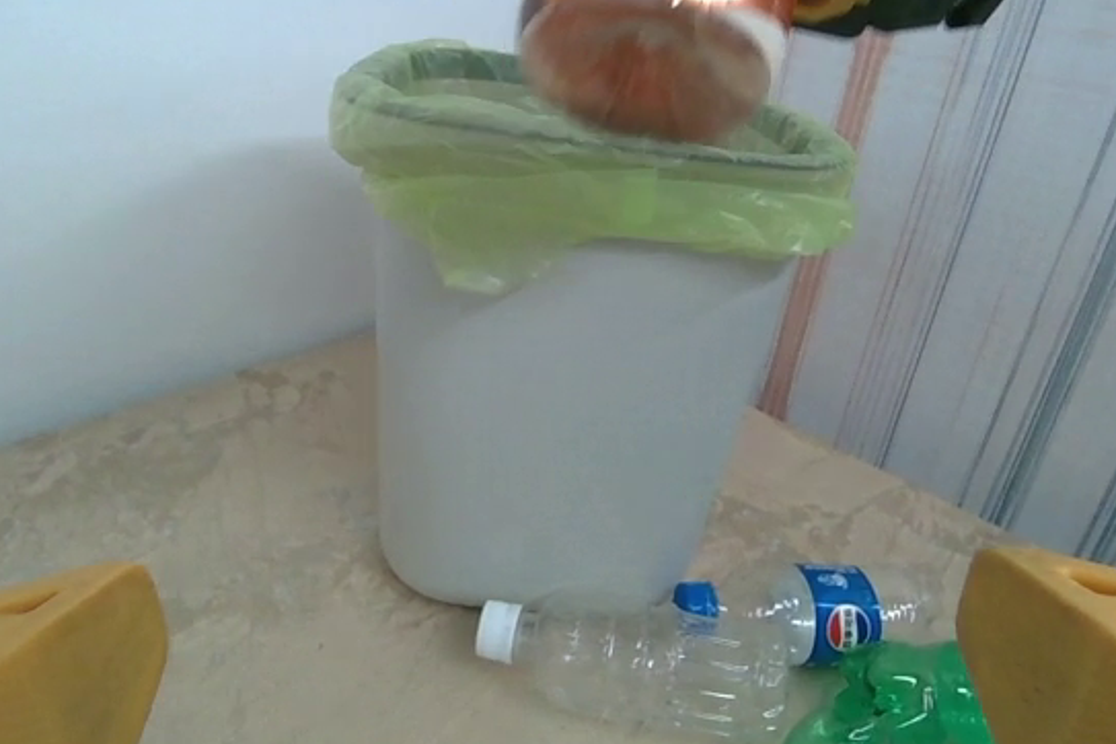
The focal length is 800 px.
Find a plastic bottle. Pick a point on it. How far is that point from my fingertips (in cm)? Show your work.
Where the fingertips would meet: pixel (553, 589), depth ≈ 9.4 cm
Plastic bottle: pixel (662, 666), depth ≈ 41.1 cm
Ahead = object depth − fingertip depth = 41.1 − 9.4 = 31.7 cm
Right of the fingertips ≈ 5.9 cm
Down from the fingertips ≈ 15.6 cm
Distance = √(ahead² + right² + down²) = √(31.7² + 5.9² + 15.6²) = 35.8 cm
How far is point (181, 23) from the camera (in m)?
0.585
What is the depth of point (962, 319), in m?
0.687
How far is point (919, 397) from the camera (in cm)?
72.7
